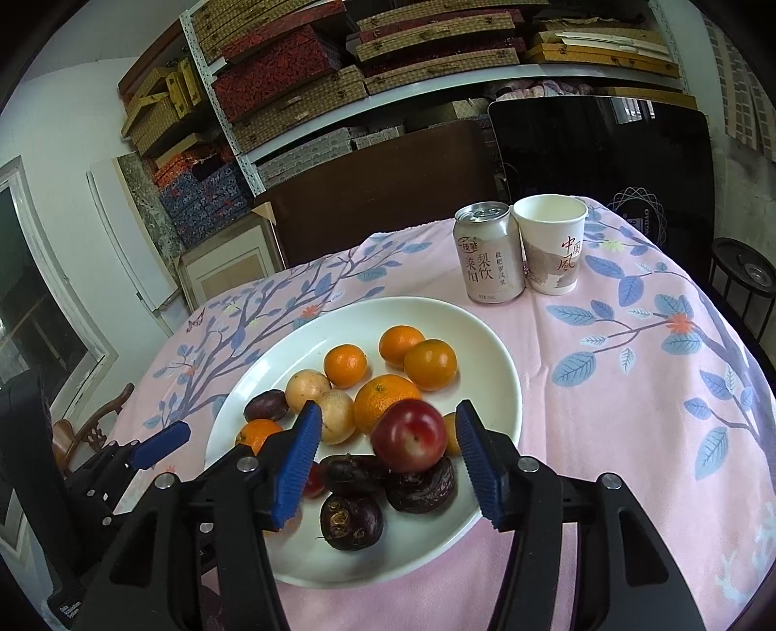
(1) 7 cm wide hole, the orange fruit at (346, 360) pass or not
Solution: yes
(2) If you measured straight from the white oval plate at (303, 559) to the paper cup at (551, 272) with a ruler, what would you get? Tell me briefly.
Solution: Roughly 30.2 cm.
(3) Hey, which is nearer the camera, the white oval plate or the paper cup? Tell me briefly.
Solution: The white oval plate.
